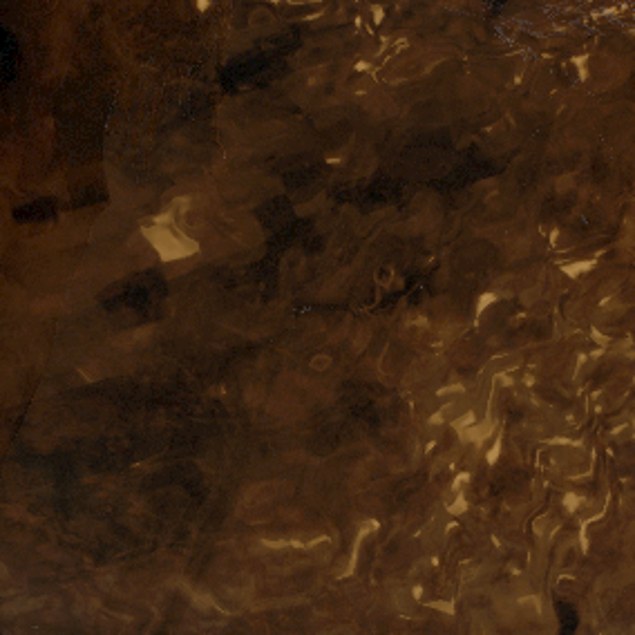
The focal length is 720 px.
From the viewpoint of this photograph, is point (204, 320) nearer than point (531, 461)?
No

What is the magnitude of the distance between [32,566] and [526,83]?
14.2ft

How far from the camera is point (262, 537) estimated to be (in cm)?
463

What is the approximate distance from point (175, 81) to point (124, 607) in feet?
11.1

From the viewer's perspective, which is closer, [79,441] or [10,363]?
[10,363]

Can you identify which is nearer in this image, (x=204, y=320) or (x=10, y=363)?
(x=10, y=363)

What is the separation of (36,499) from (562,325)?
11.8 ft

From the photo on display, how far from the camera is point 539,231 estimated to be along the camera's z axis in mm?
4152

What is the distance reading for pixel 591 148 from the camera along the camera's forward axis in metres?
3.82

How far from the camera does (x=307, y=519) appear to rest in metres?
4.44

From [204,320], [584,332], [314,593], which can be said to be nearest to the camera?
[584,332]

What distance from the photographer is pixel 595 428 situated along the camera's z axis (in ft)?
13.5

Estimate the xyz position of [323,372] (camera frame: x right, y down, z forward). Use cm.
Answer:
(4, 37, 453)

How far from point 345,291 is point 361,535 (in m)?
1.51

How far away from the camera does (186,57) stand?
3.17m

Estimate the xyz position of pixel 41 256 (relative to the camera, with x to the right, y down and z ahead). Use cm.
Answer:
(-108, -22, 295)

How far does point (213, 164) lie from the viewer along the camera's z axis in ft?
15.2

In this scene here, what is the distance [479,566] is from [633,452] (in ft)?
3.78

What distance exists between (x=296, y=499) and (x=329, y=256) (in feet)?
5.10

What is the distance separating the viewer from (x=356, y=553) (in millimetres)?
4236

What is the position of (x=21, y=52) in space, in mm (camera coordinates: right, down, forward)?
(-829, -717, 2215)

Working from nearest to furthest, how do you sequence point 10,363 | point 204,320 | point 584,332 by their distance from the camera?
1. point 10,363
2. point 584,332
3. point 204,320

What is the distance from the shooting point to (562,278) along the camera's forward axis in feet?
13.4
